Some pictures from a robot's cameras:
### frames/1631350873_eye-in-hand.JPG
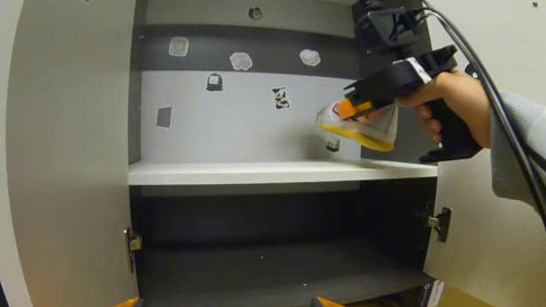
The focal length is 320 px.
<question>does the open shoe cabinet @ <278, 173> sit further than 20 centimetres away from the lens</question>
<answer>yes</answer>
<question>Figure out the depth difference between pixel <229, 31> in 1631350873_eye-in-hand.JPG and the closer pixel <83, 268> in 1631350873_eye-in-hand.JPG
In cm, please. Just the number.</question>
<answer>47</answer>
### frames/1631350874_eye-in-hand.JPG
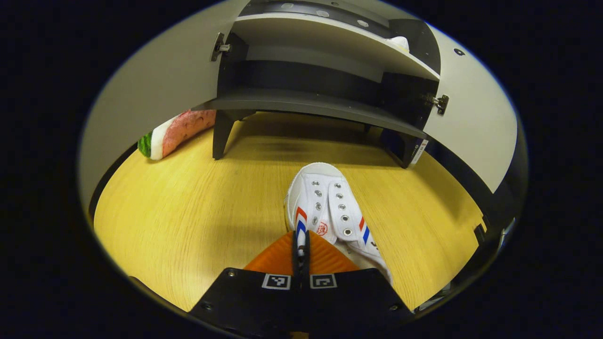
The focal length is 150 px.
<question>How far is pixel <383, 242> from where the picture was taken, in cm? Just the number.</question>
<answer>17</answer>
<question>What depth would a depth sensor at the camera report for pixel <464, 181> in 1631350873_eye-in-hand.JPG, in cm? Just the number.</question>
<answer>40</answer>
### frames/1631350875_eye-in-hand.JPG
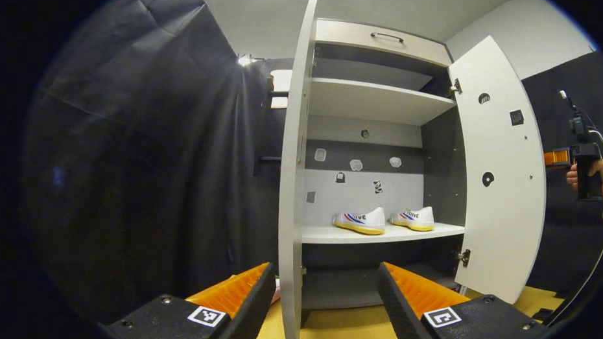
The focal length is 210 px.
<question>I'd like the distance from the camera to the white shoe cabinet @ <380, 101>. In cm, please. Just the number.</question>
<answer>59</answer>
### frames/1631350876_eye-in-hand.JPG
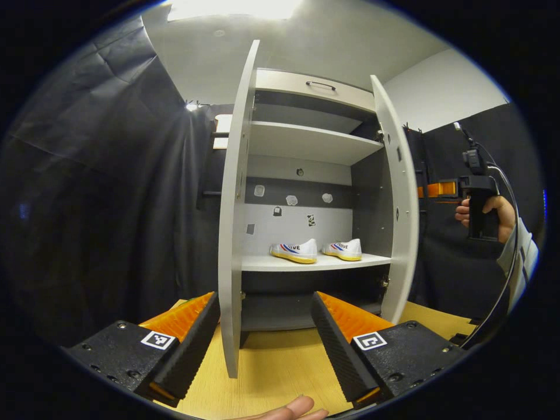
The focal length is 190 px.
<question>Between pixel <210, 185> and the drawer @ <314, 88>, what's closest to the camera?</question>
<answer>drawer @ <314, 88></answer>
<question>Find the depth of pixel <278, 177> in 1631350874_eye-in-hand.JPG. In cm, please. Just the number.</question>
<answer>25</answer>
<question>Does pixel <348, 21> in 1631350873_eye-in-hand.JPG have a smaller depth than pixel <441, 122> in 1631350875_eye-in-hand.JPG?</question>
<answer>no</answer>
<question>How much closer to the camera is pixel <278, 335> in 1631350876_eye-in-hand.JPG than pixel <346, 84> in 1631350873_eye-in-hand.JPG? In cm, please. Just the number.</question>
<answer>23</answer>
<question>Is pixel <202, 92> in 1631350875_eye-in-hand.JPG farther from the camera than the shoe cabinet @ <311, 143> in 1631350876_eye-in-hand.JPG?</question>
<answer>yes</answer>
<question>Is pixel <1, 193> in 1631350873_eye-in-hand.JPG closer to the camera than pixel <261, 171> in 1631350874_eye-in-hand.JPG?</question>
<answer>yes</answer>
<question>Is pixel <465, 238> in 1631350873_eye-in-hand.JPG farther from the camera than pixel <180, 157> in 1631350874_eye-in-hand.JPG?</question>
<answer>yes</answer>
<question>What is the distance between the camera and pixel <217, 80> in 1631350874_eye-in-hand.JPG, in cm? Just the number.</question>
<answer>15</answer>
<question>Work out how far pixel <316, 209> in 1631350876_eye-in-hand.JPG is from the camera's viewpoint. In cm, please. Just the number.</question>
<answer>77</answer>
